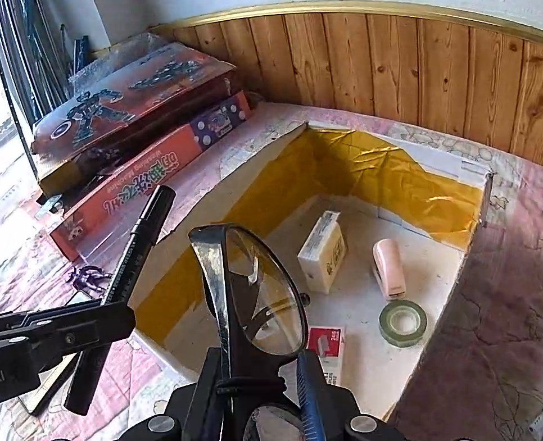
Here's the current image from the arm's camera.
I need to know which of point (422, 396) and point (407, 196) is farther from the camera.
point (407, 196)
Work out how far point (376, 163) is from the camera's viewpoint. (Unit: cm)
37.8
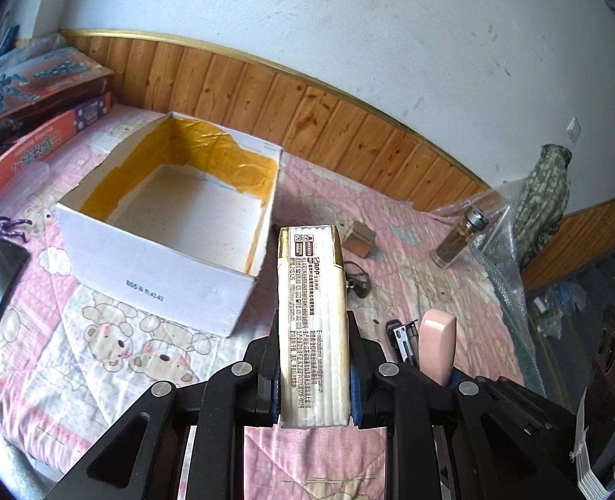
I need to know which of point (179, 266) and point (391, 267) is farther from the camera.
point (391, 267)
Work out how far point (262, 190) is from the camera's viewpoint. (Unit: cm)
49.9
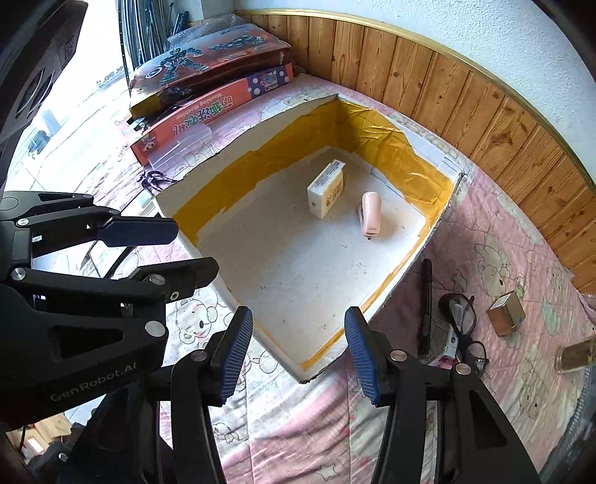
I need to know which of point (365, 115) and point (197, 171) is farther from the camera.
point (365, 115)
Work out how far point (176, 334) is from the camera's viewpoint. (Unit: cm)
25.6
